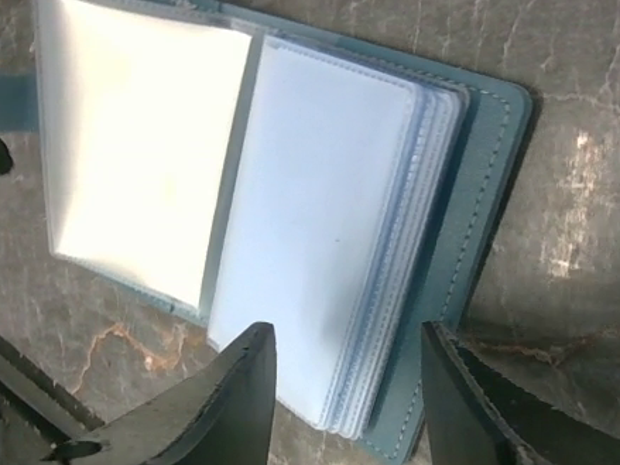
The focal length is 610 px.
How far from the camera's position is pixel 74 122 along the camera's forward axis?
0.623 ft

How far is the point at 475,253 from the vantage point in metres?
0.139

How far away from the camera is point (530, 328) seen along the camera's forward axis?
13.5 centimetres

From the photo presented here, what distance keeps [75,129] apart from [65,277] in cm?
12.4

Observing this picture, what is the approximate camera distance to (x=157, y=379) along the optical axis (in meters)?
0.247

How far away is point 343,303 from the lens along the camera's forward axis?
0.157 meters

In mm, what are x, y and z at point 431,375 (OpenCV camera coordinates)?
(25, 29, 120)

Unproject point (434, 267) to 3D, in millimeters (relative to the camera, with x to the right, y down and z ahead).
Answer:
(30, 9, 145)

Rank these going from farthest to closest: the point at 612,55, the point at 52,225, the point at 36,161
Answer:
the point at 36,161 → the point at 52,225 → the point at 612,55

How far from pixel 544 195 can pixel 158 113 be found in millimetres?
112

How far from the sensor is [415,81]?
141mm

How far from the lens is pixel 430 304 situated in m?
0.147

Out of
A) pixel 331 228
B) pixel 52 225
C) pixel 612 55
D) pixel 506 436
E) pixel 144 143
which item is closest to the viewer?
pixel 506 436

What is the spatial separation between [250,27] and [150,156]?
4.9 cm

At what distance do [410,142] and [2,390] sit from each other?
320 mm

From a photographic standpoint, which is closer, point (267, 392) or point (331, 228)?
point (267, 392)

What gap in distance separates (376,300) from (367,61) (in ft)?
0.197

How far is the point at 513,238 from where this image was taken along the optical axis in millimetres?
137

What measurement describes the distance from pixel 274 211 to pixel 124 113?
0.055m

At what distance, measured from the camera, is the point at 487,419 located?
0.271 feet

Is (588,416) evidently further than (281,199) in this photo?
No

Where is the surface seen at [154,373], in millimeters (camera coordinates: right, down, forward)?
(-62, 57, 248)

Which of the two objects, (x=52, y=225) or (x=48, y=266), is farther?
(x=48, y=266)
